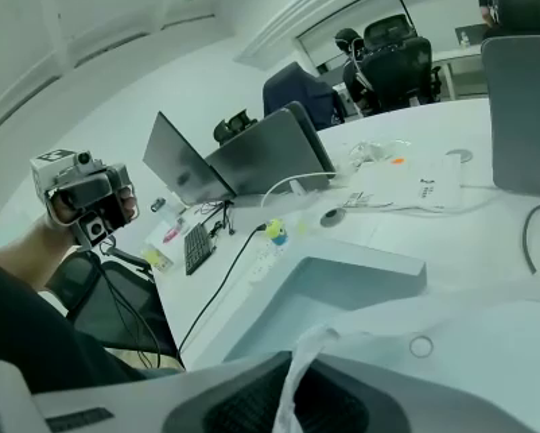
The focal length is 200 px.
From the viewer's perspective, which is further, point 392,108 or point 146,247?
point 392,108

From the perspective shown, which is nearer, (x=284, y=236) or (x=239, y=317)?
(x=239, y=317)

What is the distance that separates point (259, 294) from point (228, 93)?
386.6 centimetres

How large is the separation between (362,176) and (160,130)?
2.123 ft

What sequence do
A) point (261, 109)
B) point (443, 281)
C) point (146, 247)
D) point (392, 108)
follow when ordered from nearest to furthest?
point (443, 281) < point (146, 247) < point (392, 108) < point (261, 109)

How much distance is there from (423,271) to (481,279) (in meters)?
0.09

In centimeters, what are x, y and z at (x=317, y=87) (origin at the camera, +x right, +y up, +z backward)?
(26.5, 78.9, -113.4)

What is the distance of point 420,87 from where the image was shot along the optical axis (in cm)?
112.5

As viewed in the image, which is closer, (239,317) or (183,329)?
(239,317)

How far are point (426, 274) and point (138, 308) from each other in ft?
3.30

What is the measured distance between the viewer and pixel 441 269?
0.23m

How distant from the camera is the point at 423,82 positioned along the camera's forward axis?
1.11 meters

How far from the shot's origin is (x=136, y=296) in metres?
0.82

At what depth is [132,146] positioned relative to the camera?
2624 mm

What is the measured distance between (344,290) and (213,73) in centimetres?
408.3

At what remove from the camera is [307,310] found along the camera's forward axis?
1.023 feet

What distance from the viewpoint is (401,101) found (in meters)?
1.25

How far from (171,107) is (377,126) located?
317.7 cm

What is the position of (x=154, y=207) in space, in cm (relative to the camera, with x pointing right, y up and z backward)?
(-67.6, 6.9, -113.3)

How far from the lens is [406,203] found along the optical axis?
1.147 feet

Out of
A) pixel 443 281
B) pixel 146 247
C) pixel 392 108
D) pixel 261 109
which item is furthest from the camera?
pixel 261 109

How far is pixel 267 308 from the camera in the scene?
11.74 inches

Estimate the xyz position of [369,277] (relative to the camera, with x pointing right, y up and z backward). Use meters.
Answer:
(0.158, -0.093, -0.288)
